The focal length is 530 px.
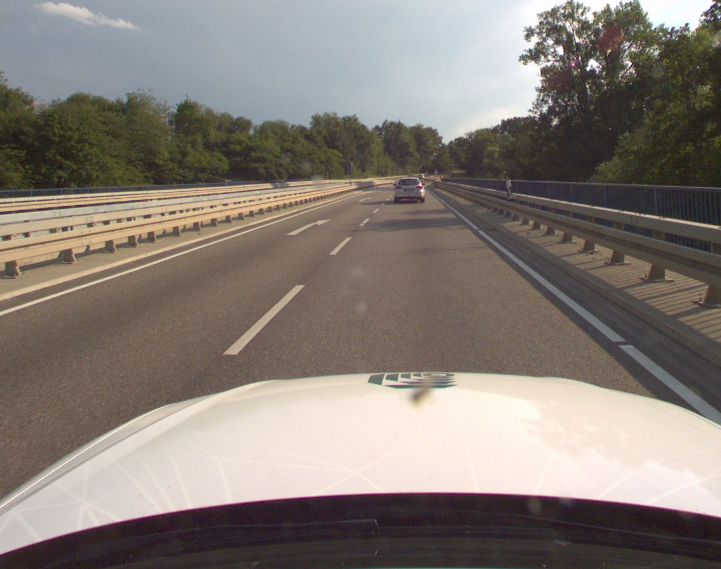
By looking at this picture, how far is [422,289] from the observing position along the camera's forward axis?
7.13 meters

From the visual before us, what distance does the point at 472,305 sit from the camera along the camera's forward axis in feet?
20.6

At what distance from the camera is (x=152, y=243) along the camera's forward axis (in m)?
12.4

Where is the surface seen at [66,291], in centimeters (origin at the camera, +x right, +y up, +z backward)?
(-402, -4, -786)

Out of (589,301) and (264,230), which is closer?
(589,301)

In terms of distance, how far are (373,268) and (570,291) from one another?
324cm

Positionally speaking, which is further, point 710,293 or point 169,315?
point 169,315

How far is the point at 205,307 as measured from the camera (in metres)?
6.61

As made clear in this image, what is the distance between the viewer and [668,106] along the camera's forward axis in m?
28.1

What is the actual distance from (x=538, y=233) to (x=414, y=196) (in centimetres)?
1818

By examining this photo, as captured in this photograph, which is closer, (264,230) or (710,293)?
(710,293)

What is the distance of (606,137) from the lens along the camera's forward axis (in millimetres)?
72626

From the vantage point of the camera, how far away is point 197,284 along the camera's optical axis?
7.96m

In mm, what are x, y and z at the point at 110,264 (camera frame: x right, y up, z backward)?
(-4370, 409, -9915)

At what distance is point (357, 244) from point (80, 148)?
78819 millimetres

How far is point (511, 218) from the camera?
15.7 metres

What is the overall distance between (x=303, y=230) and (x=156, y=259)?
5.05 metres

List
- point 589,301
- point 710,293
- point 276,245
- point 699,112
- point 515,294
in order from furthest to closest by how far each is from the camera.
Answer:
point 699,112, point 276,245, point 515,294, point 589,301, point 710,293

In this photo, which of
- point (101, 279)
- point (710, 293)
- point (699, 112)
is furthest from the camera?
point (699, 112)

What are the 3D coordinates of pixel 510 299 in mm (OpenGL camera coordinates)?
(1849, -166, -6475)

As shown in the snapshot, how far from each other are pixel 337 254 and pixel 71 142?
263ft

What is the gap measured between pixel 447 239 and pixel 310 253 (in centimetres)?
331

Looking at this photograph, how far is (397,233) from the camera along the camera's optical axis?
13788mm
